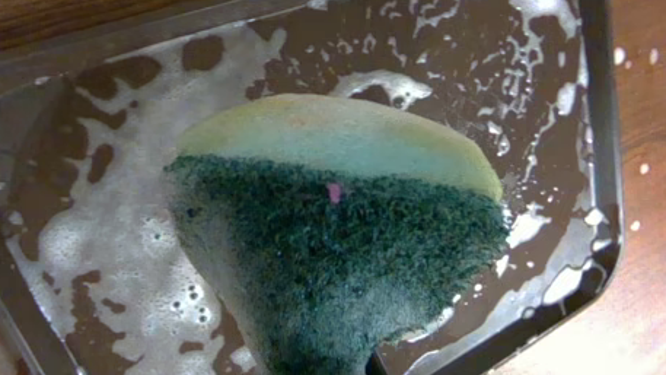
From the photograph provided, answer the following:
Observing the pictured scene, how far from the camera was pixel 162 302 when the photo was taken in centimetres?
25.6

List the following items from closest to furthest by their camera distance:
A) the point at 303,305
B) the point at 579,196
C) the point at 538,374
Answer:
the point at 303,305 < the point at 579,196 < the point at 538,374

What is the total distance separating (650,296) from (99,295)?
1.610ft

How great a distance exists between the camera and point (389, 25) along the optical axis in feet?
0.911

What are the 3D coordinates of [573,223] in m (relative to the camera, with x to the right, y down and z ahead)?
(0.196, 0.030, 0.389)

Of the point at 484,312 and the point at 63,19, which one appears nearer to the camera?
the point at 63,19

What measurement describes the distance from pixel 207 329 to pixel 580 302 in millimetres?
306

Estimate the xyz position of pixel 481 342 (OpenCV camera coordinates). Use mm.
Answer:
(115, 120, 371)

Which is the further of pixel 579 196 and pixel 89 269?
pixel 579 196

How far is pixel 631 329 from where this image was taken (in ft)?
1.523

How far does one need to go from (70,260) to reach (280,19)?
16.3cm

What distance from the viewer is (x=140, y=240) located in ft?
0.801

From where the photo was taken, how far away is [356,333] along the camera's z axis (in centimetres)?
7.2

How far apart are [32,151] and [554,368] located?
0.434m

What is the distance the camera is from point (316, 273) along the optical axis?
0.070 metres

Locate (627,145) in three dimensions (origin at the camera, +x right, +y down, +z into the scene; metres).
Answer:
(0.250, -0.036, 0.401)

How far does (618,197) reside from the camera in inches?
15.31

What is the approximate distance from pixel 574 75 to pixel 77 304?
1.183 ft

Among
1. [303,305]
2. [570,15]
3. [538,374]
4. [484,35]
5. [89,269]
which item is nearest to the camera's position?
[303,305]

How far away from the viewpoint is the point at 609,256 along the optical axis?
1.329 feet

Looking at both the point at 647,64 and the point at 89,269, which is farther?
the point at 647,64

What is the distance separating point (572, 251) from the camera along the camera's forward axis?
1.300 feet

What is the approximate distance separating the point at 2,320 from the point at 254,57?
0.562 feet
